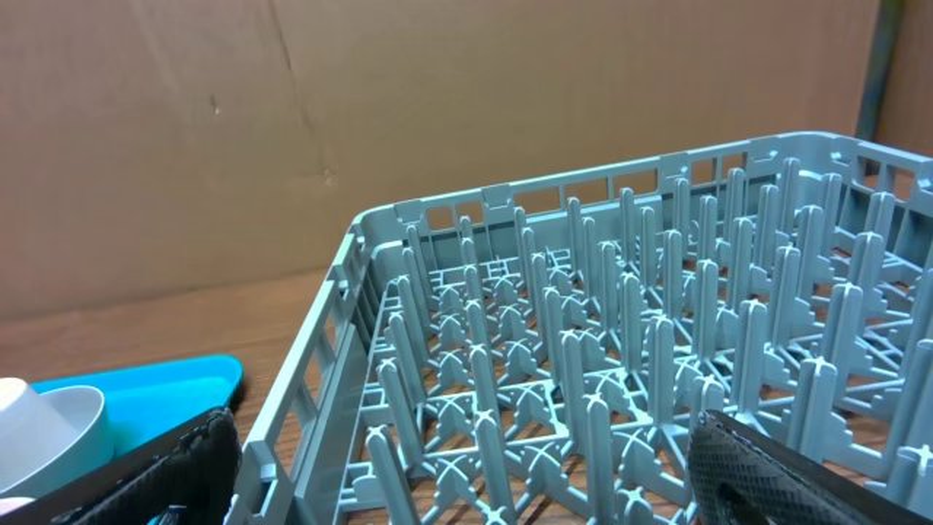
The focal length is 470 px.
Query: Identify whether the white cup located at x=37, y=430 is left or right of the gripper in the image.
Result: Left.
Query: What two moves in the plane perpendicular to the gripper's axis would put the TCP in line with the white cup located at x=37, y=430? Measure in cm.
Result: Left 30.1 cm, then down 17.6 cm.
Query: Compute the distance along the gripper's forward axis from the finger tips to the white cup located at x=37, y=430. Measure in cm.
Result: 17.7 cm.
